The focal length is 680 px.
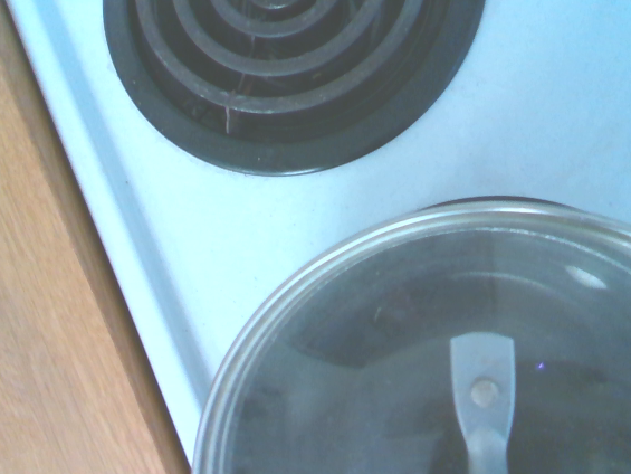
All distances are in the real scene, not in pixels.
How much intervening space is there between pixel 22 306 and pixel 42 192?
56 mm

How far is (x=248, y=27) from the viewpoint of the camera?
32.1cm

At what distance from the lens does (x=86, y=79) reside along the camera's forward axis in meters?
0.34

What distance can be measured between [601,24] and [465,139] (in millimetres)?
75

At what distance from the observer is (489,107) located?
0.991 feet

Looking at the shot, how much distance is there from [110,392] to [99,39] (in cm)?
17.2

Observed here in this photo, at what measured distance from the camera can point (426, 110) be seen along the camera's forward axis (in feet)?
1.00

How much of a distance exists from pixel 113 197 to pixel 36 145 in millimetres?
48

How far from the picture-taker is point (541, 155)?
29.6 cm

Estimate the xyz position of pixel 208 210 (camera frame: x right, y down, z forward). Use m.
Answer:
(-0.051, -0.012, 0.322)

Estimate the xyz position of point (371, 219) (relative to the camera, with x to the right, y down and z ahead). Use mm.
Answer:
(25, -8, 308)

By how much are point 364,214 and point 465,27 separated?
0.309 feet

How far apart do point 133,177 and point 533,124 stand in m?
0.19

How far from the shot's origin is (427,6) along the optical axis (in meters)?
0.31

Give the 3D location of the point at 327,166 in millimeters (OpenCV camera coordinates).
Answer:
(6, -33, 312)

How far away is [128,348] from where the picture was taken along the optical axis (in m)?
0.32

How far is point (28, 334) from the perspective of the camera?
1.079 feet

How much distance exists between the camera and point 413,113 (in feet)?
1.00
